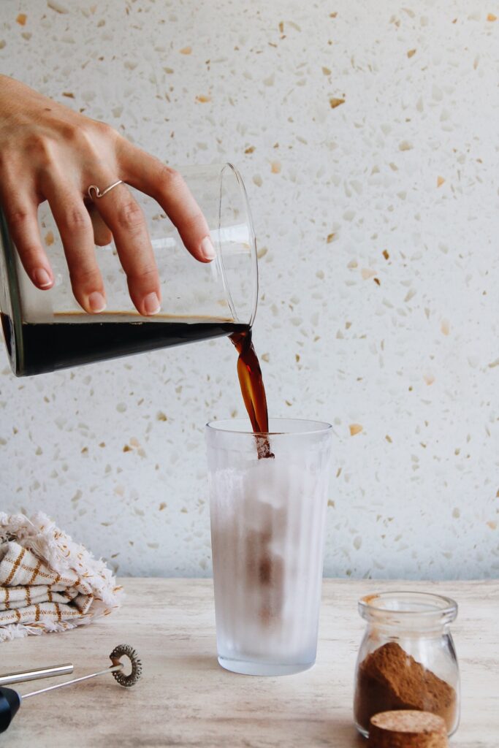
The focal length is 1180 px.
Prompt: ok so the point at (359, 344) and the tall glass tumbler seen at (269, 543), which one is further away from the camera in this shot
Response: point at (359, 344)

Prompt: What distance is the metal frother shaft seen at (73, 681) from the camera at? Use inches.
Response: 25.8

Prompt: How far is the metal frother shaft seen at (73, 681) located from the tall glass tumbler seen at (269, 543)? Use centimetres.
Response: 13.4

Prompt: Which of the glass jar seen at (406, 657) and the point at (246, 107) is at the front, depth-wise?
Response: glass jar seen at (406, 657)

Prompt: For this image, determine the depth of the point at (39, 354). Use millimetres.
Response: 626

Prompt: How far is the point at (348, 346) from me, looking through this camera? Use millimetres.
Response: 893

